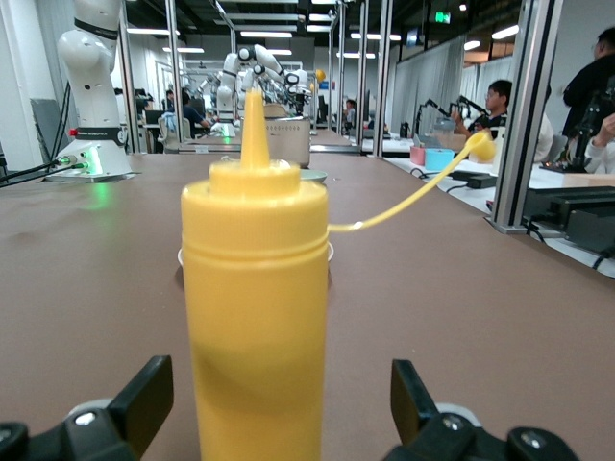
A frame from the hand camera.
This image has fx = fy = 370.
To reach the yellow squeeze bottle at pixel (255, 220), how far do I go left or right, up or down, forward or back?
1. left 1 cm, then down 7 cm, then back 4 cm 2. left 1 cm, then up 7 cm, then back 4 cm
2.
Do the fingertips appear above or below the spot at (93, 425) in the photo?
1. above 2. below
1.
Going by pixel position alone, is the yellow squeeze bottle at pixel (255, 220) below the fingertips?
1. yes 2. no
2.
